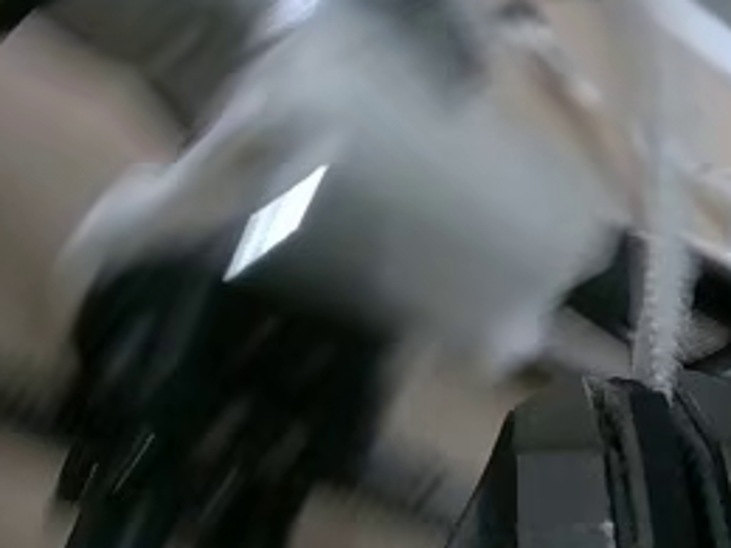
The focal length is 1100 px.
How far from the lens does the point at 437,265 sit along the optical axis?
167 millimetres

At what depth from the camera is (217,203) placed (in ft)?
0.545

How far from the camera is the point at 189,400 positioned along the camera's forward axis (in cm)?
16.5

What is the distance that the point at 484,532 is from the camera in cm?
7.1

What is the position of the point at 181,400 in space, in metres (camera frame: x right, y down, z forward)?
(-0.026, 0.018, 0.164)

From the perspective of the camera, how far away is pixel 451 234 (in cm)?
16.5

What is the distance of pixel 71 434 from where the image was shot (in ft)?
0.579

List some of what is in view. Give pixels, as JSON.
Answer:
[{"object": "thin white strap", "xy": [656, 265]}]

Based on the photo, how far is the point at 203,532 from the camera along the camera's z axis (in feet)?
0.575

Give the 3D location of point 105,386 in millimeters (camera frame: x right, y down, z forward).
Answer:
(-37, 16, 167)

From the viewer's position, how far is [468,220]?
0.544 ft
